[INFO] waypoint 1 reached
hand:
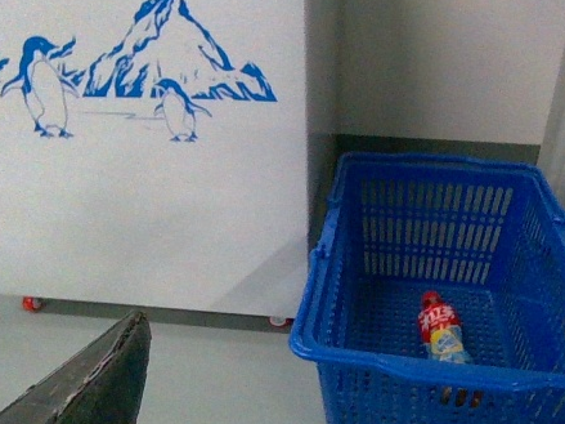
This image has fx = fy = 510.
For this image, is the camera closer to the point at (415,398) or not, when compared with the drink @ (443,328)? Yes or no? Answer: Yes
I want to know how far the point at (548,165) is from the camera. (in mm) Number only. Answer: 968
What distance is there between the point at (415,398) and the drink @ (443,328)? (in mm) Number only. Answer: 231
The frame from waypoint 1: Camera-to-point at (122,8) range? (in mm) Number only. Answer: 576
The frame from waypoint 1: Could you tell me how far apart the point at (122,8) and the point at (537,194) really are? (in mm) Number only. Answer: 598
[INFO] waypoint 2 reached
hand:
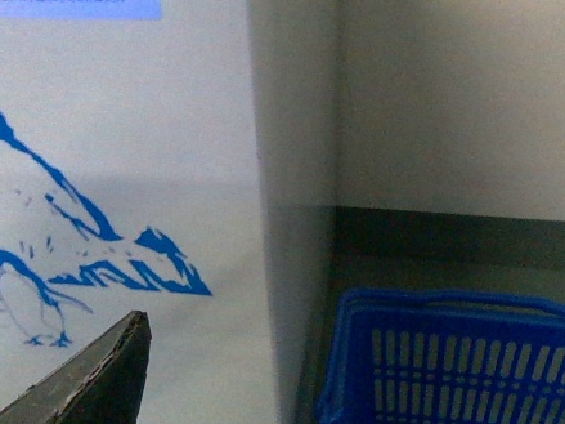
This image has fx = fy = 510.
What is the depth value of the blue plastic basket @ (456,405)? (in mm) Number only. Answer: 595
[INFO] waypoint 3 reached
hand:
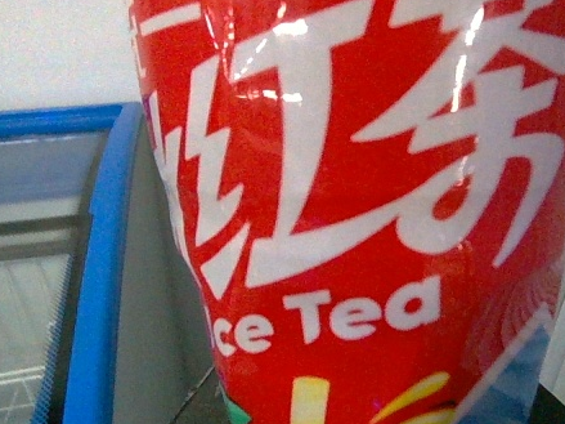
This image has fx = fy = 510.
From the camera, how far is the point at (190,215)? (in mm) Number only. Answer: 67
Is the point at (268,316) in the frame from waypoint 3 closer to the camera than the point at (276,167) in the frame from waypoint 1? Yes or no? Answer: Yes
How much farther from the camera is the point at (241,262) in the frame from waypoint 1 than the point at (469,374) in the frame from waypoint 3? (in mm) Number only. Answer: 683
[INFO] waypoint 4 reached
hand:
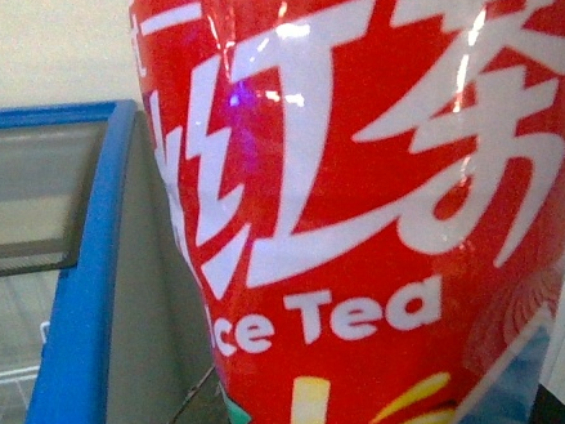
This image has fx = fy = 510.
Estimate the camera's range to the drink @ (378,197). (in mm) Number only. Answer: 56
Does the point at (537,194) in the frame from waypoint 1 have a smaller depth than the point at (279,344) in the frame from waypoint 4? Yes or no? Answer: No
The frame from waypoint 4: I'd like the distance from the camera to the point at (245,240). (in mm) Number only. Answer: 62
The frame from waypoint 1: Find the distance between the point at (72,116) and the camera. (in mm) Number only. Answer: 655
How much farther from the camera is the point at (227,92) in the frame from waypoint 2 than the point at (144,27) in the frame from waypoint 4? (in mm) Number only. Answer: 191
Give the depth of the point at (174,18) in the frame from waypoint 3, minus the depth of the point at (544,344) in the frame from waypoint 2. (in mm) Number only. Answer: -456
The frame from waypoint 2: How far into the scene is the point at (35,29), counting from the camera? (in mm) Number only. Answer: 253
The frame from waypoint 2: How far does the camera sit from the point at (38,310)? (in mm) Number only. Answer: 352
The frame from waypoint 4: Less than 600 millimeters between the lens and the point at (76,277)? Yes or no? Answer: Yes
